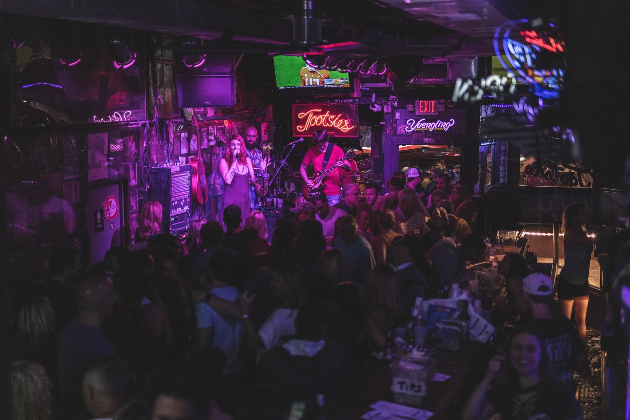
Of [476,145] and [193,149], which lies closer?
[193,149]

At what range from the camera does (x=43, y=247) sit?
20.6 ft

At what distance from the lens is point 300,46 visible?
14.2ft

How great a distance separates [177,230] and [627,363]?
233 inches

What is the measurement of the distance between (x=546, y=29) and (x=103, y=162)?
4688 mm

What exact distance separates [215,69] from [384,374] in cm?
575

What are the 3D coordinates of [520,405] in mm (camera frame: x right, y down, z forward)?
(1035, 980, 3414)

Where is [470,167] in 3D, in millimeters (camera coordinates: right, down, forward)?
(3008, -821, 13125)

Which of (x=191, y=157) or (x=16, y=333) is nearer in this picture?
(x=16, y=333)

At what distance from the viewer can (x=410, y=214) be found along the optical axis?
25.7 feet

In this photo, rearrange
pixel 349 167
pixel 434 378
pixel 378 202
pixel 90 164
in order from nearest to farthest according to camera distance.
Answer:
1. pixel 434 378
2. pixel 90 164
3. pixel 378 202
4. pixel 349 167

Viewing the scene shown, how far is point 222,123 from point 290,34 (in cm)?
277

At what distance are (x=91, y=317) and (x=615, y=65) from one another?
16.8ft

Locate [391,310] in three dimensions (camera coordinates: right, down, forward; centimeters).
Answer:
(51, 66, 448)

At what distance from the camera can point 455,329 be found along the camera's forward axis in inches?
183

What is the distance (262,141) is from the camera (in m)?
12.5

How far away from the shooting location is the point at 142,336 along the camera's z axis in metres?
4.09

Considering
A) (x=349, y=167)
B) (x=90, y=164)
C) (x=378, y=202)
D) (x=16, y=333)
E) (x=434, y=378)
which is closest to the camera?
(x=434, y=378)

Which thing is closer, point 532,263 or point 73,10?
point 73,10

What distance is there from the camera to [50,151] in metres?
6.42

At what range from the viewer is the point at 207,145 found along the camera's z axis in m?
10.2

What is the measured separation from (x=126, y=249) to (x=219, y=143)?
5622 mm

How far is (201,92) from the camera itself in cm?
884
